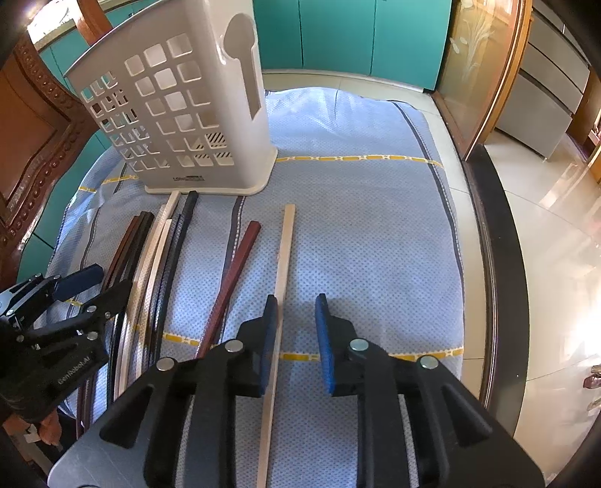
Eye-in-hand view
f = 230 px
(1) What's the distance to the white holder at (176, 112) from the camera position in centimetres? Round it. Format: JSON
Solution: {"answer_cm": 11}
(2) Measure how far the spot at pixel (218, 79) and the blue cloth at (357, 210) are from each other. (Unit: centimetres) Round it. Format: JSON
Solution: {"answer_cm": 12}
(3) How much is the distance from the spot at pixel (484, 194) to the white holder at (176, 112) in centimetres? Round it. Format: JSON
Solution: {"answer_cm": 101}
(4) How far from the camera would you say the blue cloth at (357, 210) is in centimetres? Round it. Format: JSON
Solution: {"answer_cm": 16}
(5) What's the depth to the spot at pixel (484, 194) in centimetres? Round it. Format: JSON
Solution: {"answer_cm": 68}
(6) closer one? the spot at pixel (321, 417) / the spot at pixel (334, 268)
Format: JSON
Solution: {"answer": "spot at pixel (321, 417)"}
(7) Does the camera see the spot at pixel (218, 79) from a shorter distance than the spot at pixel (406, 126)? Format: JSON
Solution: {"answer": true}
